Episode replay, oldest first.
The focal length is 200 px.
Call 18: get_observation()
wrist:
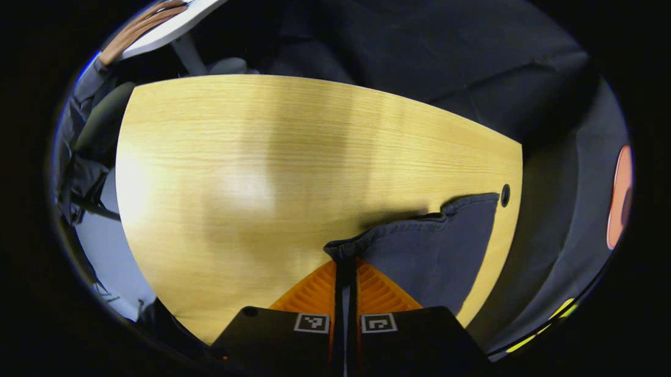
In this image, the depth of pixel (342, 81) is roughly 74.8 centimeters.
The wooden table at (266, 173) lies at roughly 17.9 centimeters from the camera.
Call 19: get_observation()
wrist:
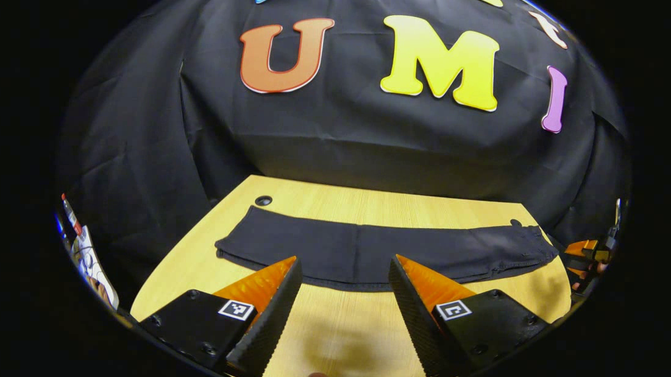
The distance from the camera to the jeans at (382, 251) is 40.2 centimeters.
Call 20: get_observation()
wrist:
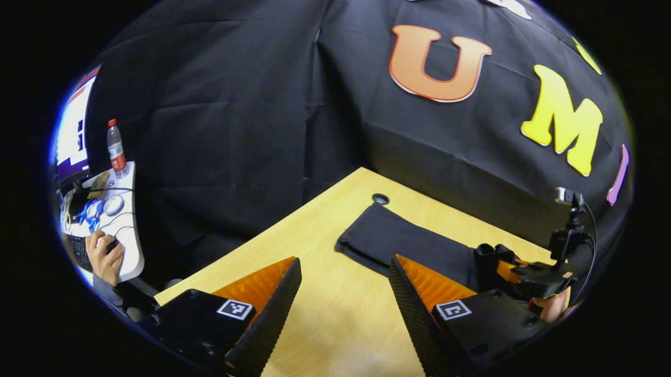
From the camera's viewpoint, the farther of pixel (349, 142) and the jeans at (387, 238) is pixel (349, 142).
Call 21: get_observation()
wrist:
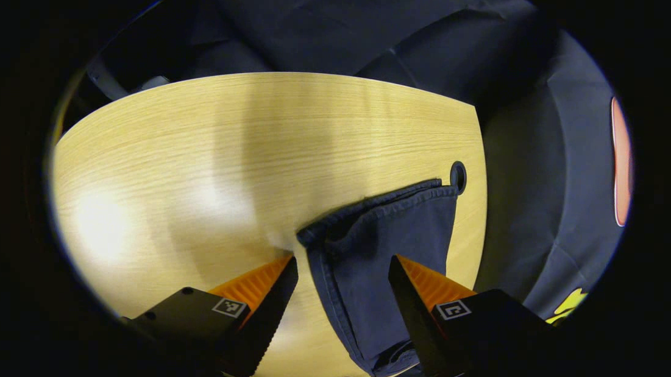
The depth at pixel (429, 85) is 41.6 centimeters.
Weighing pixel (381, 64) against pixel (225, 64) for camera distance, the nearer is pixel (381, 64).
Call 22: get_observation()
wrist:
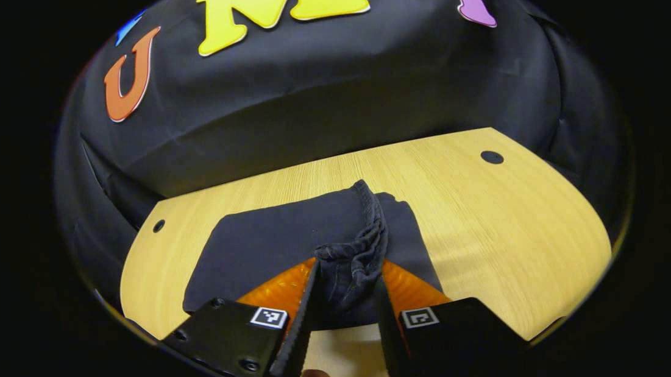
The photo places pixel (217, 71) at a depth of 24.0 centimeters.
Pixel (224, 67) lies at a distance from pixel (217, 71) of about 1.6 centimeters.
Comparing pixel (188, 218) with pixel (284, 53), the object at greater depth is pixel (188, 218).
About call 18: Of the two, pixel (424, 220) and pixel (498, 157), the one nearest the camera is pixel (424, 220).
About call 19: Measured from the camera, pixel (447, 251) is 38.0 centimeters away.
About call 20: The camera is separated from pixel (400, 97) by 53.5 centimeters.
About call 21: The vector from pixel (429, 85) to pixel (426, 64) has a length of 7.2 centimeters.
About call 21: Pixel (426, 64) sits 37.6 centimeters from the camera.
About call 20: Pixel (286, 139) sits 71.4 centimeters from the camera.
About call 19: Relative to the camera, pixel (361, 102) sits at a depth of 48.5 centimeters.
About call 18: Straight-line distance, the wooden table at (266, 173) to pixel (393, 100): 17.6 centimeters.
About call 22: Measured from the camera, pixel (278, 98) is 29.9 centimeters away.
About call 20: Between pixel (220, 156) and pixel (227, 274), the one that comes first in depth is pixel (227, 274).
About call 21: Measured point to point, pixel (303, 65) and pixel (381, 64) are 26.4 centimeters apart.
